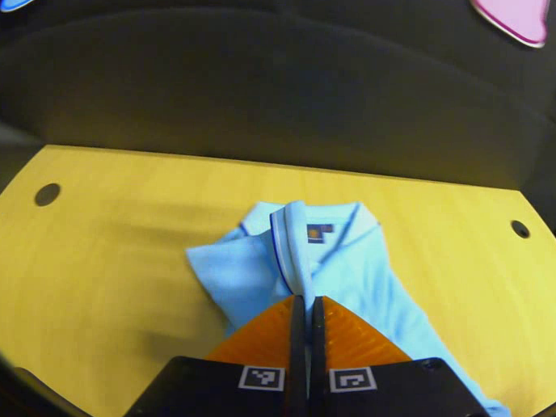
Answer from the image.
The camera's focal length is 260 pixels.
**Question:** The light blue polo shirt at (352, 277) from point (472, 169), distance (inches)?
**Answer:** My estimate is 12.5 in.

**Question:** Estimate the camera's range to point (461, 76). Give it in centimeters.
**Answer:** Somewhere near 19.9 cm.

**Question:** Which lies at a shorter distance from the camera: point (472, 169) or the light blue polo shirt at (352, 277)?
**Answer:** It looks like the light blue polo shirt at (352, 277) is nearer.

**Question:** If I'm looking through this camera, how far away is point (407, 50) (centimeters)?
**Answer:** It's roughly 19.0 cm from the lens.

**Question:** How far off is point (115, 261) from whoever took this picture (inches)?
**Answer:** Estimated at 9.8 in.

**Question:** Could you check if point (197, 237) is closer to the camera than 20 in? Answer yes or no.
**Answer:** Yes.

